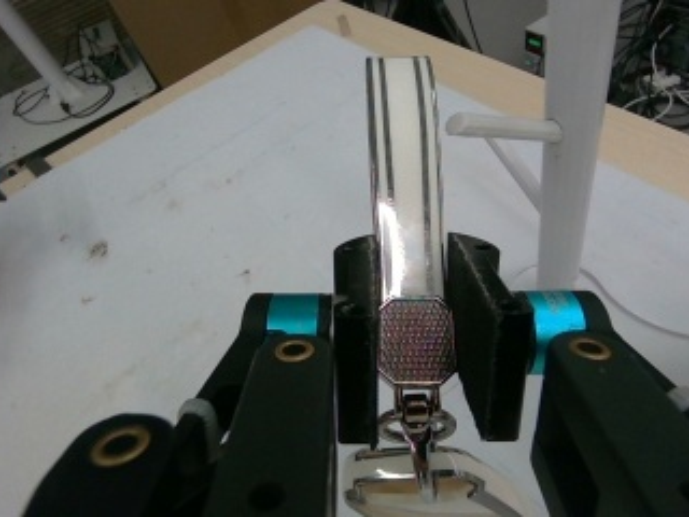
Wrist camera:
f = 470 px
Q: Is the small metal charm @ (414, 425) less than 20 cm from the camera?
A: yes
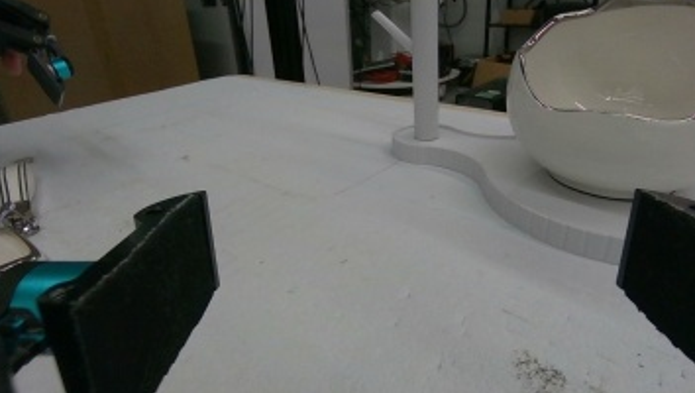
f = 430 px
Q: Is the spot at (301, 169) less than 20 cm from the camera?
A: no
